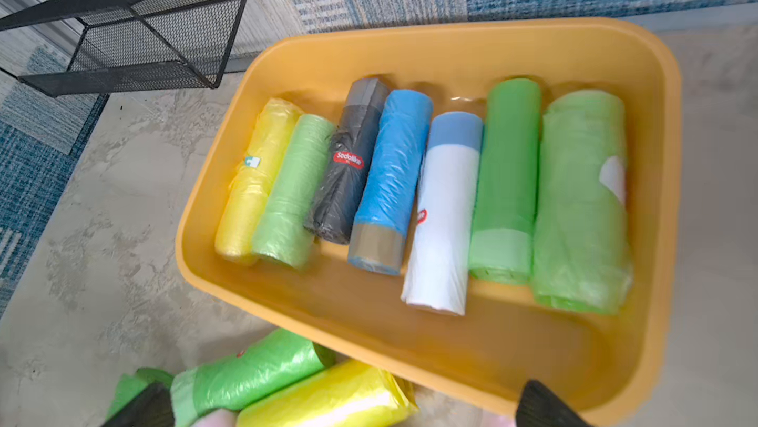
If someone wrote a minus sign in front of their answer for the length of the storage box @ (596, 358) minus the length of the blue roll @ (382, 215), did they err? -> yes
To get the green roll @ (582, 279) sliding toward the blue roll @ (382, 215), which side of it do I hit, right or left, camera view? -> right
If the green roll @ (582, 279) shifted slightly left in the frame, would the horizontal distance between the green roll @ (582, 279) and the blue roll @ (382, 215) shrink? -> yes
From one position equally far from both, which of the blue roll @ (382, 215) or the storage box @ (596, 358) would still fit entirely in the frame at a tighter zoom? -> the blue roll
